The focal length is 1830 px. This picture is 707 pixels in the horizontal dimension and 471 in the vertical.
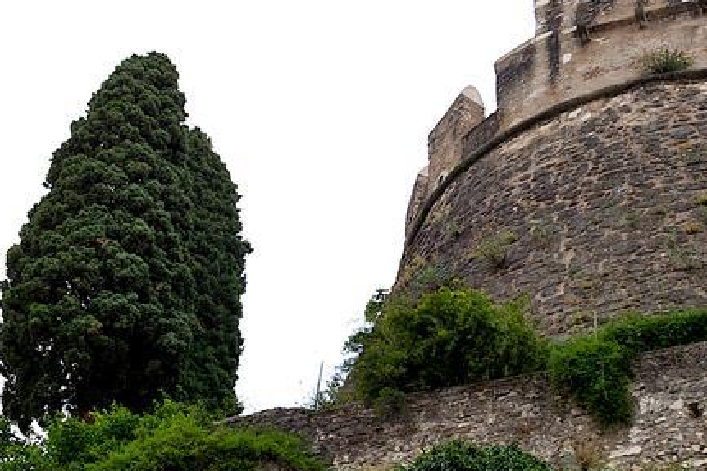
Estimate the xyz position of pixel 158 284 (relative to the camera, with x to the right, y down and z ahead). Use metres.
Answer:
(-2.31, 0.58, 21.62)

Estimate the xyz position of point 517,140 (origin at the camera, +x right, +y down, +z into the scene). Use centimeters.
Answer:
(203, -118, 2283)

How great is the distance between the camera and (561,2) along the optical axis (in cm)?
2423

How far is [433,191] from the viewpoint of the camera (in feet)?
78.2

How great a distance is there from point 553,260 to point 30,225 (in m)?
6.74

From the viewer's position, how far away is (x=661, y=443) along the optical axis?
15.0m

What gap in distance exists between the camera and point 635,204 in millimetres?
20208

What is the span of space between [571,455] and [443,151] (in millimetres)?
9403

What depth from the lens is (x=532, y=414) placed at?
16.0m

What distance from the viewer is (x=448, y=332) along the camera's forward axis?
17.2m

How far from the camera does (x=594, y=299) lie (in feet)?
61.6

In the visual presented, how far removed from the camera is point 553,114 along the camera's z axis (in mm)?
22738

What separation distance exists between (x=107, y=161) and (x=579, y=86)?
596cm

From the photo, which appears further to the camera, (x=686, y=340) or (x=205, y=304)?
(x=205, y=304)

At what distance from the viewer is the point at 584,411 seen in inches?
621

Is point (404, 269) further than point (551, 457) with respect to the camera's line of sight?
Yes

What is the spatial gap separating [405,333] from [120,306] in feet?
15.7

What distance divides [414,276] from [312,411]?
4.69 m

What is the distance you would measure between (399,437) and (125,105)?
8.86 m

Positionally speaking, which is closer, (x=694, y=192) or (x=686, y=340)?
(x=686, y=340)

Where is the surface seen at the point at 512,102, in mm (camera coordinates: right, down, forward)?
(2015, -1680, 23365)
